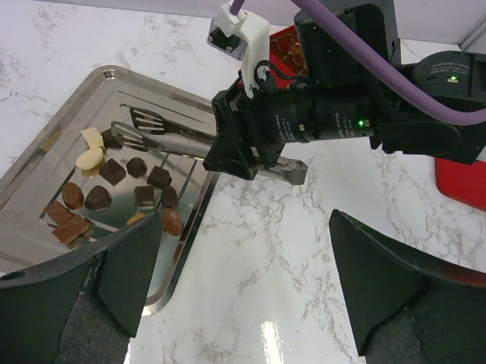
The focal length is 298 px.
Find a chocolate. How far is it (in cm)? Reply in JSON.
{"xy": [113, 172], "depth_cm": 41.0}
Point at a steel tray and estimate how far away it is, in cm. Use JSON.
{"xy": [45, 152], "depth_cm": 41.7}
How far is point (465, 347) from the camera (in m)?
0.061
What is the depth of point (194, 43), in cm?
58.9
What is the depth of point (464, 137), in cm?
21.6
